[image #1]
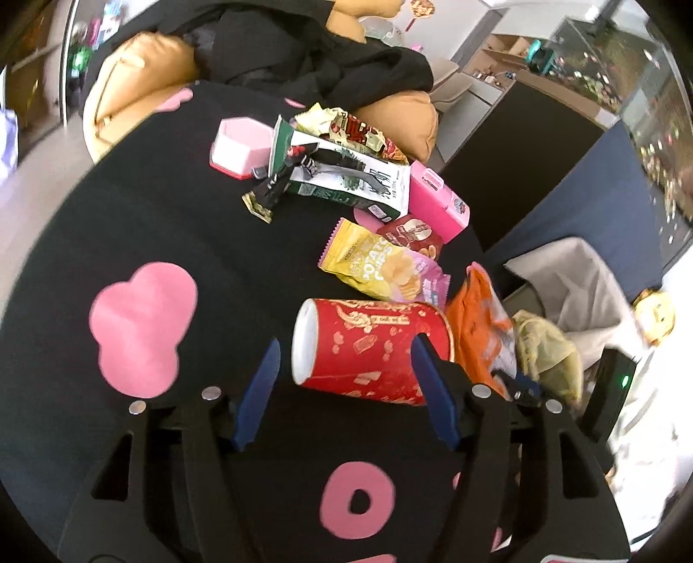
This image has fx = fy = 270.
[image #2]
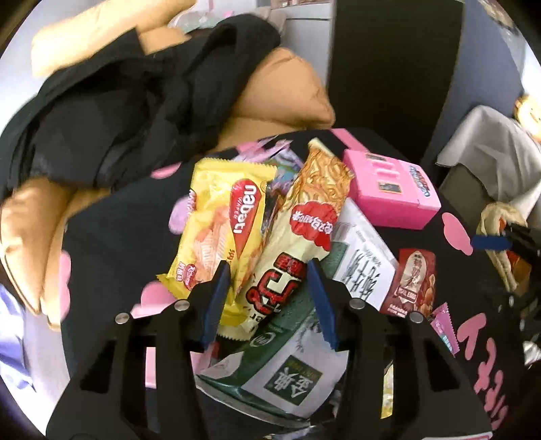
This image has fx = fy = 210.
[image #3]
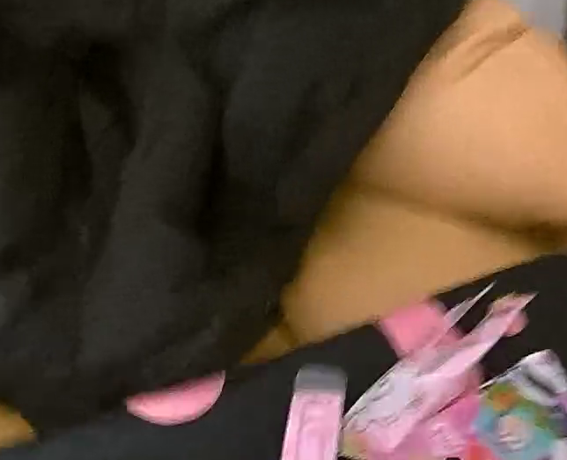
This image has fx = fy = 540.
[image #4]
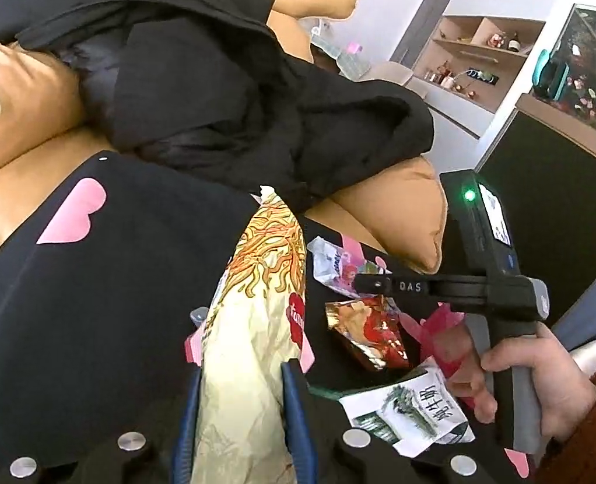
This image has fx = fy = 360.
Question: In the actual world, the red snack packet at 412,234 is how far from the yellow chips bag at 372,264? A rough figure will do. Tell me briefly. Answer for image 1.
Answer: I'd say 3 inches.

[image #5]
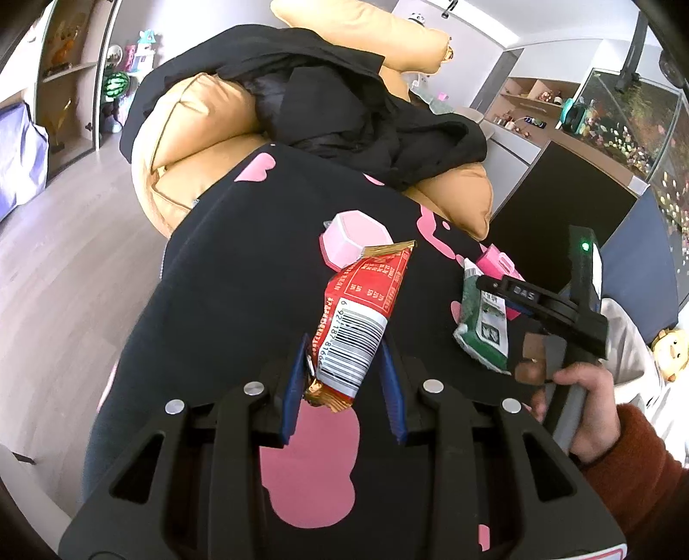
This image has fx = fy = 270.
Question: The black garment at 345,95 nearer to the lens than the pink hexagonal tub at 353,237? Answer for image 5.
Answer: no

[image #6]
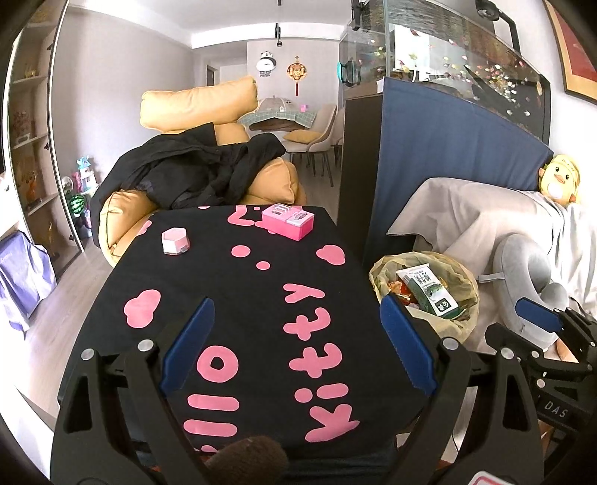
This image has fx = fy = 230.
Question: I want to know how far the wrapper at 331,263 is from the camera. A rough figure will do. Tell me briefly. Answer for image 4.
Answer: Roughly 14 inches.

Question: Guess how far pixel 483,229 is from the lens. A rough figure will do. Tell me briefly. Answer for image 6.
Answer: Estimated at 15 inches.

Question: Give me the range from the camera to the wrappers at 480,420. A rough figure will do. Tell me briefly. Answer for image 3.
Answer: Close to 7 inches.

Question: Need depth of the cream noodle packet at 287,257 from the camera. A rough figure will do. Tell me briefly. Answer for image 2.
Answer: Looks like 5 inches.

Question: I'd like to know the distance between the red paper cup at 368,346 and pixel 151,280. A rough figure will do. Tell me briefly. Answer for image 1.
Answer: Roughly 6 inches in a straight line.

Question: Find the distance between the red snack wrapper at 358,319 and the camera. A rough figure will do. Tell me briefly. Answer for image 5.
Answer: I'd estimate 4 inches.

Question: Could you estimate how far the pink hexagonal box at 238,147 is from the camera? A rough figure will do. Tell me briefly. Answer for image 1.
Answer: Looks like 8 inches.

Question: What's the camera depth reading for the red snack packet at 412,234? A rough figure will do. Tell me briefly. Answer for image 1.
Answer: Around 11 inches.

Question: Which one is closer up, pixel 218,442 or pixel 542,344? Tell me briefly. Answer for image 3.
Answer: Pixel 218,442 is nearer the lens.

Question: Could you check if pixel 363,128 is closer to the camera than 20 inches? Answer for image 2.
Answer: yes

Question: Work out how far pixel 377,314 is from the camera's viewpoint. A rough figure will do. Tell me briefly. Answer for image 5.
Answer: Depth: 4 inches.

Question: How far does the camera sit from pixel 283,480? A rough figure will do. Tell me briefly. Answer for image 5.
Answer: Its depth is about 4 inches.

